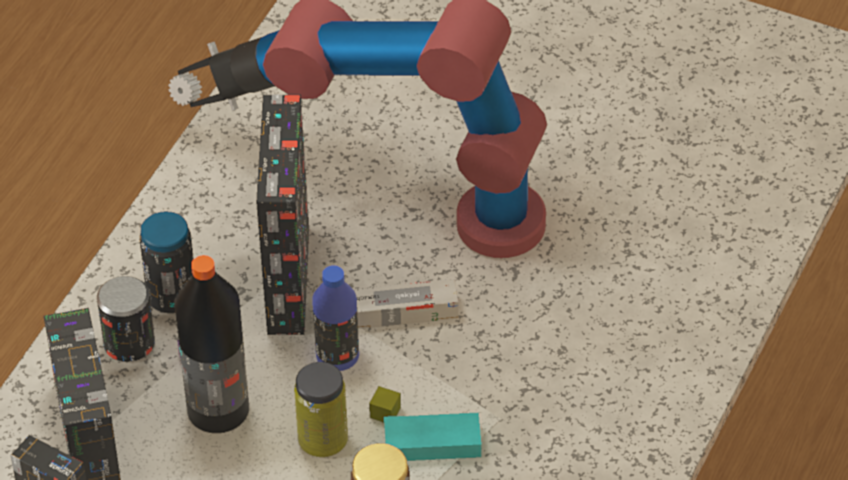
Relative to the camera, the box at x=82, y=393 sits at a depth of 413 cm.
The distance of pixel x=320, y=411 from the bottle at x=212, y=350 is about 17 cm.
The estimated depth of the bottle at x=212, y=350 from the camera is 413 cm.
